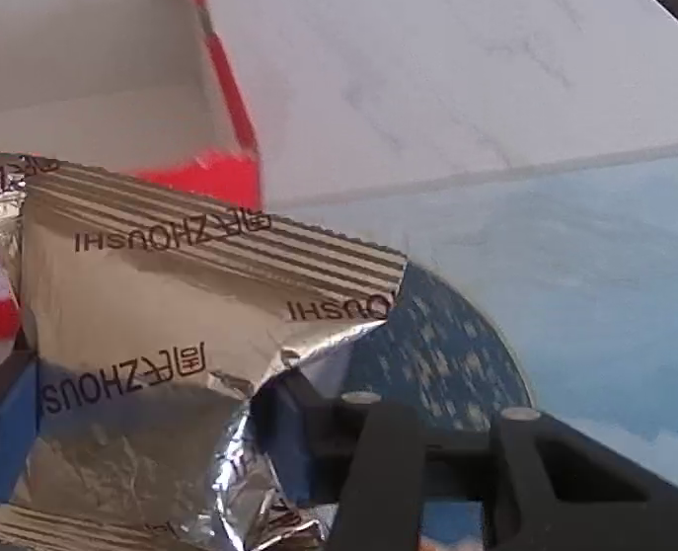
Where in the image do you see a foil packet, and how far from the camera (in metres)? [168, 359], 0.112 m
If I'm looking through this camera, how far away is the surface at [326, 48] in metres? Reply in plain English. 0.523 m from the camera.
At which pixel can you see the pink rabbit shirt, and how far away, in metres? I can't spot any pink rabbit shirt.
